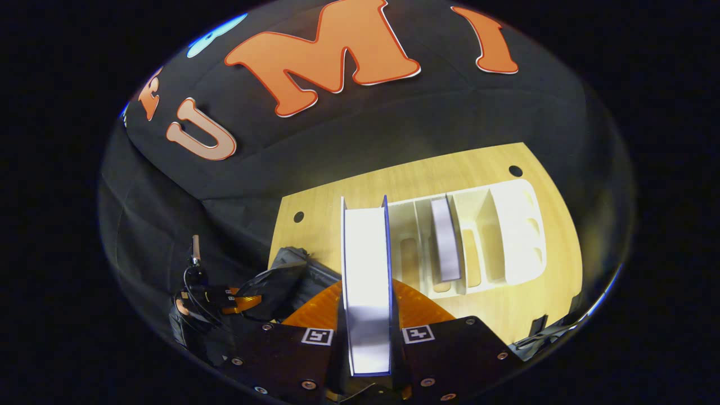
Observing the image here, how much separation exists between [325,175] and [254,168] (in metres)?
0.286

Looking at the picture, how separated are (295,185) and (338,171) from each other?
0.216 meters

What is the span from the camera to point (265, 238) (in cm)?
92.5

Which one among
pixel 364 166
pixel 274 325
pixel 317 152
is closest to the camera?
pixel 274 325

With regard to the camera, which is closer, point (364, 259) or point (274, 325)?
point (274, 325)

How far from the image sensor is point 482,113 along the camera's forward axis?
0.372 metres

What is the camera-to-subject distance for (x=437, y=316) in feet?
0.256

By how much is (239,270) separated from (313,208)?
682mm

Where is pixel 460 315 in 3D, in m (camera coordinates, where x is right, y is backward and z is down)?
(0.249, -0.331, 0.309)

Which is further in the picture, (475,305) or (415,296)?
(475,305)

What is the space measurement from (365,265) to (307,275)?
1.561 feet

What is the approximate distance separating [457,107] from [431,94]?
9.2 centimetres

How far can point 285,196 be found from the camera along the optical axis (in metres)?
0.830

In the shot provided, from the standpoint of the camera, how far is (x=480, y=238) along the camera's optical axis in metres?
0.408

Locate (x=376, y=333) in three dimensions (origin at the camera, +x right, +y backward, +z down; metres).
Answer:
(0.010, -0.098, 0.100)

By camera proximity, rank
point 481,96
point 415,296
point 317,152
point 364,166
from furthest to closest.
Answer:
point 364,166 → point 317,152 → point 481,96 → point 415,296

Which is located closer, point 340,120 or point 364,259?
point 364,259

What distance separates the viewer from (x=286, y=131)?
0.437 metres

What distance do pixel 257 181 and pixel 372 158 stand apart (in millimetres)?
490

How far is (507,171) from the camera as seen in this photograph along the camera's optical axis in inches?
18.67

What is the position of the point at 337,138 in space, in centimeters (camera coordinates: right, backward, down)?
(-7.3, -49.3, -22.7)

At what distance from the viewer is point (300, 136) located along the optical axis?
46.8cm

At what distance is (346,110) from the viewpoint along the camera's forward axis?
39.1cm
